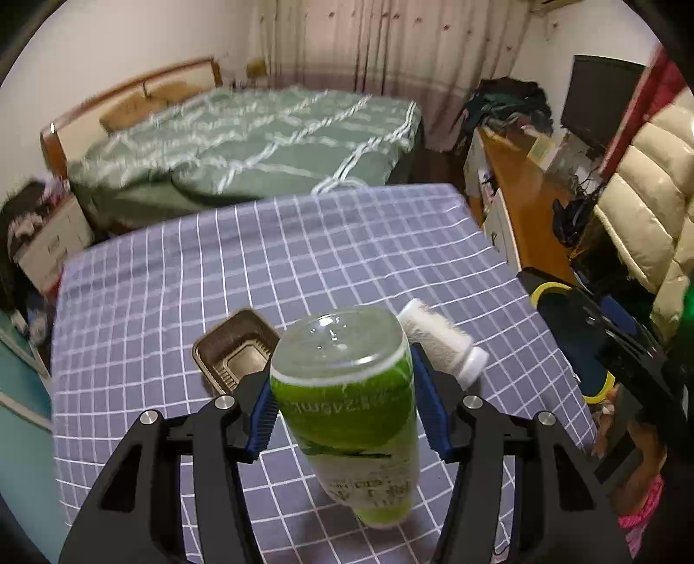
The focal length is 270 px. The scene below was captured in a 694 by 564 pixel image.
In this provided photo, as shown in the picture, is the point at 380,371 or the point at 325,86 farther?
the point at 325,86

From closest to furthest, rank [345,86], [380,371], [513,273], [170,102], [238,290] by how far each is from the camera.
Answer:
[380,371]
[238,290]
[513,273]
[170,102]
[345,86]

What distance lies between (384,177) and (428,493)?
842mm

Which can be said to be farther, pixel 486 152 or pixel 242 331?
pixel 486 152

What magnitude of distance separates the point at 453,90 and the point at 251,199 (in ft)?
8.140

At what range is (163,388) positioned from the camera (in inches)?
7.45

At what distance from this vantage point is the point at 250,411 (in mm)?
71

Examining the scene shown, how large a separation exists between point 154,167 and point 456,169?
2.395m

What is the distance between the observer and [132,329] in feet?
0.728

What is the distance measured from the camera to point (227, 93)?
1.688 meters

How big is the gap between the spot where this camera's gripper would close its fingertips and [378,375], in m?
0.055

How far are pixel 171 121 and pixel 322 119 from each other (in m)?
1.106

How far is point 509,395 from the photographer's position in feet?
0.671

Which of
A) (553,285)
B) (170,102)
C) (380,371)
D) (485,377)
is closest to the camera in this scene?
(380,371)

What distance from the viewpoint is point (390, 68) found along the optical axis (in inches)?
78.21

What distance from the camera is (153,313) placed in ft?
0.776

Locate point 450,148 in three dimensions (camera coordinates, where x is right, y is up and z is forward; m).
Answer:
(1.113, 1.448, 2.385)

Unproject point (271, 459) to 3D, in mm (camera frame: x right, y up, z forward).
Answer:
(-55, -132, 167)

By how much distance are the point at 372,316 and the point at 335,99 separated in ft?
6.325

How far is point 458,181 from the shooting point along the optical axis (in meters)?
2.039

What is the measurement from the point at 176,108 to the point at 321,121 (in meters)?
1.246

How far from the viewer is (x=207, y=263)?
0.937 ft

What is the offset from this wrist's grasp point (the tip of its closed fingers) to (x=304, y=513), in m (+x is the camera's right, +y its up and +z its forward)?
(-0.029, -0.131, 0.010)

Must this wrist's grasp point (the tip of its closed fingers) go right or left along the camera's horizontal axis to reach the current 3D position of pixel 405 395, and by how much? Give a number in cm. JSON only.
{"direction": "right", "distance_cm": 2.0}

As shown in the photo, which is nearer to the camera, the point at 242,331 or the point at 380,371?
the point at 380,371

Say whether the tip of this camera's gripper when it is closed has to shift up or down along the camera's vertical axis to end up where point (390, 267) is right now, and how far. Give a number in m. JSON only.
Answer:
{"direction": "up", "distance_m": 0.056}

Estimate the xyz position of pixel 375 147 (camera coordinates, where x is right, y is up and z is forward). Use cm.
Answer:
(11.5, 50.5, 87.8)
